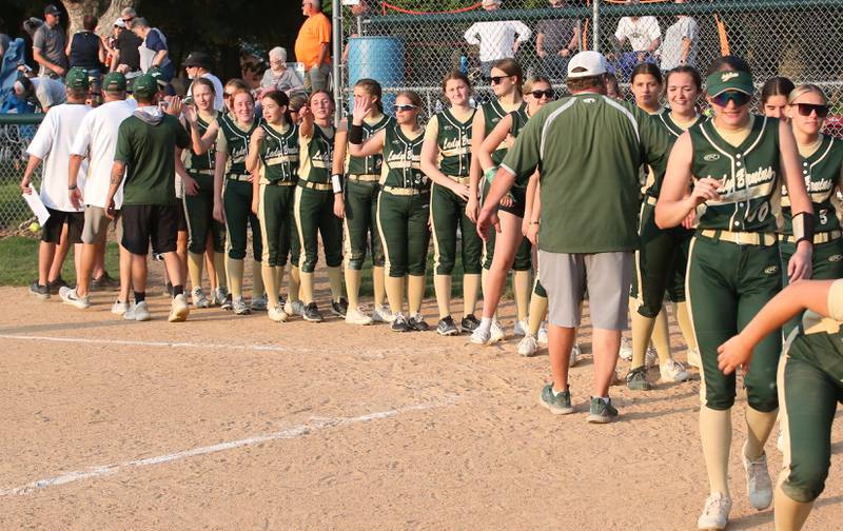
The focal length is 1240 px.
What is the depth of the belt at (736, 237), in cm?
570.1
